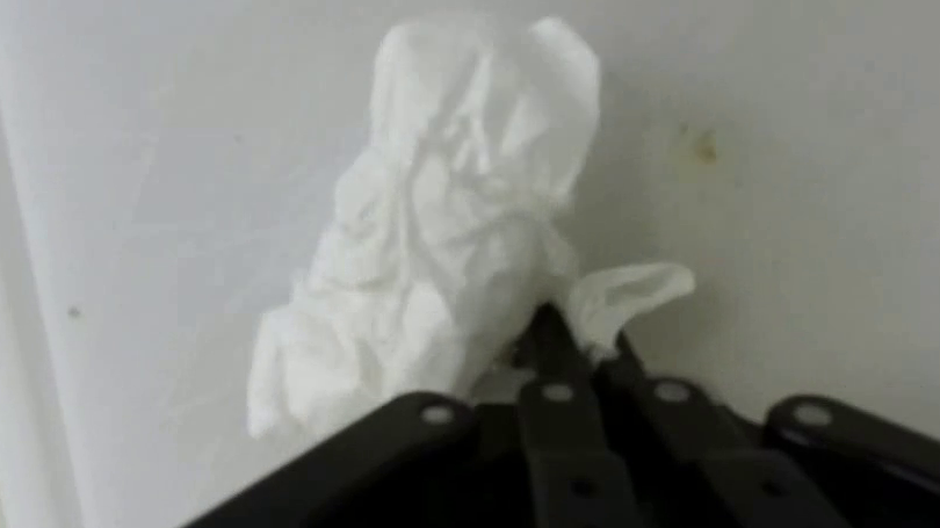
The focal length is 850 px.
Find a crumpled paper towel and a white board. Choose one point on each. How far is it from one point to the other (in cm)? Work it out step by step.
Crumpled paper towel: at (440, 244), depth ≈ 14.8 cm
White board: at (876, 244), depth ≈ 16.6 cm
Gap in the image plane ≈ 8.6 cm
Depth gap = 16.6 − 14.8 = 1.8 cm
Total distance = √(gap in the image plane² + depth gap²) = √(8.6² + 1.8²) = 8.8 cm
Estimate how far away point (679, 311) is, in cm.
17.6
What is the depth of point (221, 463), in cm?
20.3
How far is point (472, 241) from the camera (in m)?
0.15
